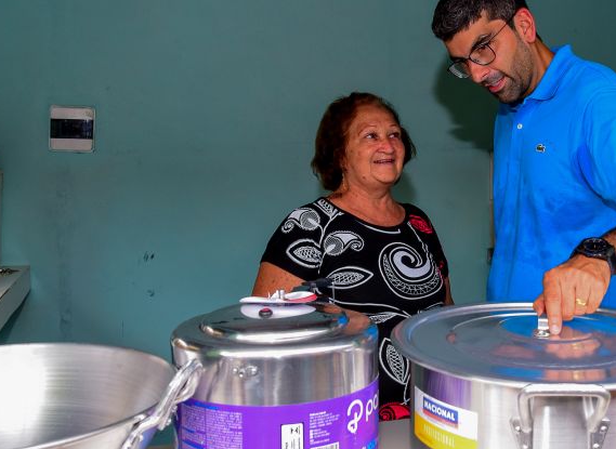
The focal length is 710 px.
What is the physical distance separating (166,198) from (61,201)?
16.5 inches

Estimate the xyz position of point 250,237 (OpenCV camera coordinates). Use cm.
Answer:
(-25, 6, 311)

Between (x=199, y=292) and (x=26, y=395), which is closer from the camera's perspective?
(x=26, y=395)

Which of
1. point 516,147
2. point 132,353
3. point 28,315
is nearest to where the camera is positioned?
point 132,353

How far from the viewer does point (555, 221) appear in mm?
1777

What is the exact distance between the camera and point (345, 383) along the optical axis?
2.75ft

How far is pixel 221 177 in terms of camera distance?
10.0 feet

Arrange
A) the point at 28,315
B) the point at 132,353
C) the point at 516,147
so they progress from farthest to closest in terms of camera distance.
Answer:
the point at 28,315, the point at 516,147, the point at 132,353

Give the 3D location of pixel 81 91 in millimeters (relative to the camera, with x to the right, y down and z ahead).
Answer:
(-914, -538, 2866)

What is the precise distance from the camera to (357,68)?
3.19 m

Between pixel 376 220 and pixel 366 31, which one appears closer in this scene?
pixel 376 220

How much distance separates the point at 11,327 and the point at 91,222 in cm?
53

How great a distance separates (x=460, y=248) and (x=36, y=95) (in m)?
2.01

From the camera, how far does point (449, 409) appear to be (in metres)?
0.88

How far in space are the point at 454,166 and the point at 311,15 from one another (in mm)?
966

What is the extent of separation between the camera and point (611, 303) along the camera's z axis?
70.4 inches

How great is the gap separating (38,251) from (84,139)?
1.62ft

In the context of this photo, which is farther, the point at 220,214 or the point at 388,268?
the point at 220,214

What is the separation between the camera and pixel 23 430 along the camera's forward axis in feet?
2.99

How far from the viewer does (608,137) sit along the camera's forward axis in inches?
61.7

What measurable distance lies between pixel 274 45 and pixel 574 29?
1.54m

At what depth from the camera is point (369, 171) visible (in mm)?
2185

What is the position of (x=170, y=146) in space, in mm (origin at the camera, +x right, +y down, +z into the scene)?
(-578, -327, 2976)
